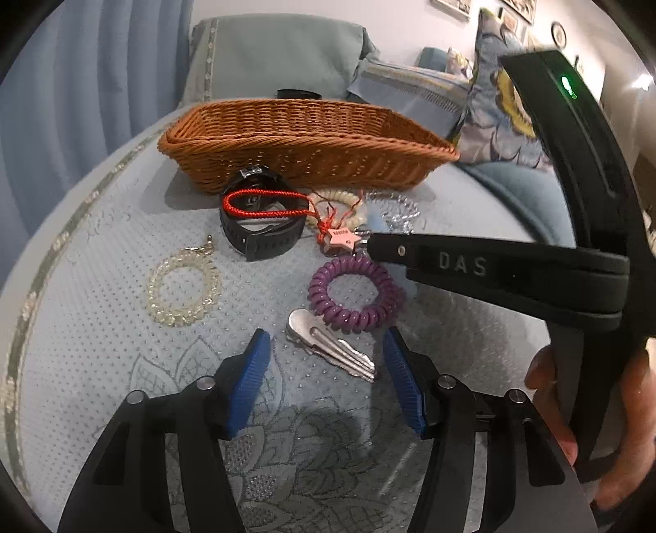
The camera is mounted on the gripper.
Camera-to-pixel [123, 314] range, in cm? Roughly is fine. Say it as you would aloud.
twelve centimetres
Camera-to-pixel [486, 94] range, in cm? Roughly is fine. Say it as you would aloud.
thirty-two centimetres
Camera-to-pixel [233, 136] range, in cm? Roughly is fine. Say it as you would aloud.
sixteen centimetres
Camera-to-pixel [199, 184] range, in cm? Roughly is fine. Say it as you would aloud.
twenty centimetres
Camera-to-pixel [231, 334] range, in cm? Roughly is fine. Say it as you would aloud.
twelve centimetres
Camera-to-pixel [210, 202] range, in cm? Roughly is fine. Say it as you would aloud.
twenty centimetres
Measure pixel [233, 136] to pixel [199, 184], straight line. Use cm. Roughly is fine. Say it as you would aloud.
six centimetres
Is pixel [314, 169] less than 50 centimetres away from where the picture was taken? Yes or no?
yes
